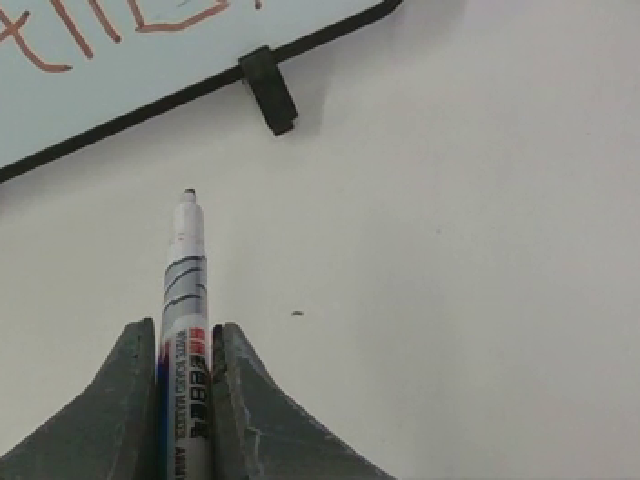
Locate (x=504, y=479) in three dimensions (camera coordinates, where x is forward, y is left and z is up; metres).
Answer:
(0.261, -0.057, -0.076)

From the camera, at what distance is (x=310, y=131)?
32.5 cm

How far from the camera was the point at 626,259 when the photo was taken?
0.291 meters

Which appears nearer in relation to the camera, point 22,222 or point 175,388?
point 175,388

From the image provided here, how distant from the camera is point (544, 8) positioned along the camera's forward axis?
34.1 centimetres

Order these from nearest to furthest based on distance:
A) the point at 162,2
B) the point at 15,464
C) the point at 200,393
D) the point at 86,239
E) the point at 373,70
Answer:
the point at 15,464 → the point at 200,393 → the point at 162,2 → the point at 86,239 → the point at 373,70

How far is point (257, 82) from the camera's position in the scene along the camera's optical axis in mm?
304

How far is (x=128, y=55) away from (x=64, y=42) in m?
0.024

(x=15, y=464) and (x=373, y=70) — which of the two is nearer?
(x=15, y=464)

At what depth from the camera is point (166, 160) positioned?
0.324 meters

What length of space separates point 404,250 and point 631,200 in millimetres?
81

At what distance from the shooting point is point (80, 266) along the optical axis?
1.007 feet

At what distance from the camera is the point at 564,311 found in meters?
0.284

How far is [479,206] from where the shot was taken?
0.304 m

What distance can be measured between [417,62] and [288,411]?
25.8cm

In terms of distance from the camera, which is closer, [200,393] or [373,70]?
[200,393]

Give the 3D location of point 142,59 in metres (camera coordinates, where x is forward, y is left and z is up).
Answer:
(0.294, 0.068, 0.069)

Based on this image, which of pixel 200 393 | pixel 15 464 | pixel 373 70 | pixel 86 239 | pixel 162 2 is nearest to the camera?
pixel 15 464

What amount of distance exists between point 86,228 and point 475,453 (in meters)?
0.171

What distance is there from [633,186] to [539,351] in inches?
2.86

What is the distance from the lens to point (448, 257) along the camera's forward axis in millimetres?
296

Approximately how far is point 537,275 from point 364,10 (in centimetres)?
11.7

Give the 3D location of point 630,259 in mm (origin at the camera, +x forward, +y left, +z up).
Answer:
(291, -105, -7)
